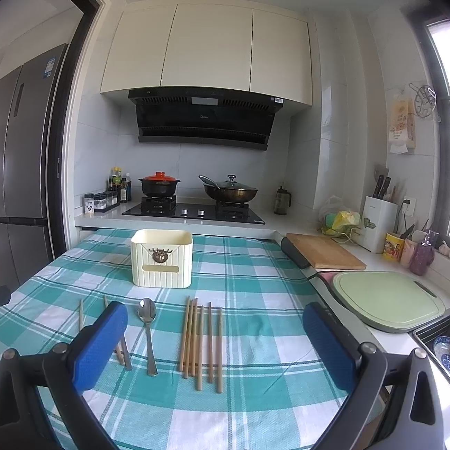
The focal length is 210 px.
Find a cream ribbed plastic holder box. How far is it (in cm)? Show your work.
Pixel: (161, 253)
Endpoints: (131, 257), (192, 259)
Apparent size = √((192 - 131)² + (259 - 257)²) = 61 px
Actual size ≈ 15.6 cm
Depth = focal length · actual size / apparent size = 210 · 15.6 / 61 = 53.7 cm
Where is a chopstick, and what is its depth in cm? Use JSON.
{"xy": [188, 303], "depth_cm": 48.5}
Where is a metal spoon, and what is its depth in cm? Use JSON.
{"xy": [145, 310], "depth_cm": 42.2}
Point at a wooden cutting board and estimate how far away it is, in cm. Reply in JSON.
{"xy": [322, 252], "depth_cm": 67.3}
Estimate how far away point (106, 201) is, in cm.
110.8
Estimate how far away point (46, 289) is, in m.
0.437
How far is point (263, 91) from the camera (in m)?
0.945
